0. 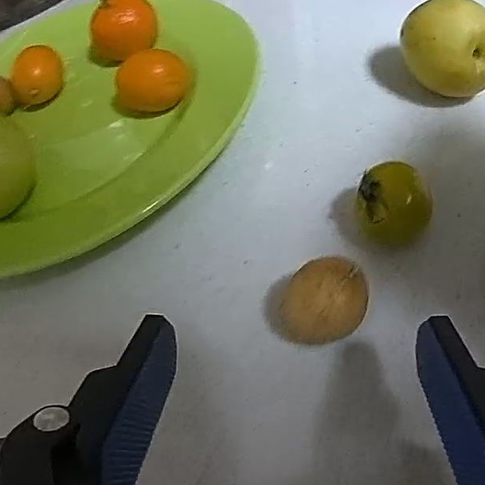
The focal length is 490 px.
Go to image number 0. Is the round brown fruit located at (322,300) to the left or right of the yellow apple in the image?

left

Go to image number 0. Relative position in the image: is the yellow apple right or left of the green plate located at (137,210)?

right

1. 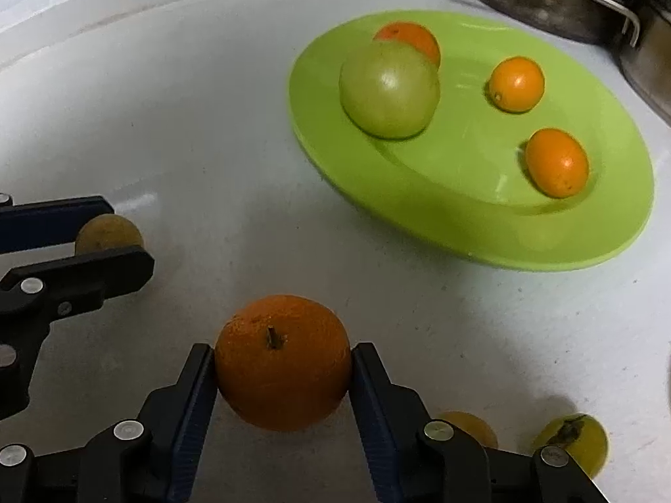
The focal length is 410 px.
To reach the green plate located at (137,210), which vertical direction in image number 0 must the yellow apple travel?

down

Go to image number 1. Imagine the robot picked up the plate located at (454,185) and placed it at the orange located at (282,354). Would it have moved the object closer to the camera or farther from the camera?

closer

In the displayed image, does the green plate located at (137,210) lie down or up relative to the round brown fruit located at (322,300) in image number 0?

up

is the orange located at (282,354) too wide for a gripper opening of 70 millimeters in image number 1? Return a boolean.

false

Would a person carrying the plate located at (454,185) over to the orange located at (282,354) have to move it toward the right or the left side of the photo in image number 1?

left

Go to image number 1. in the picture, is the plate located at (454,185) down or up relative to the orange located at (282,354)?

up

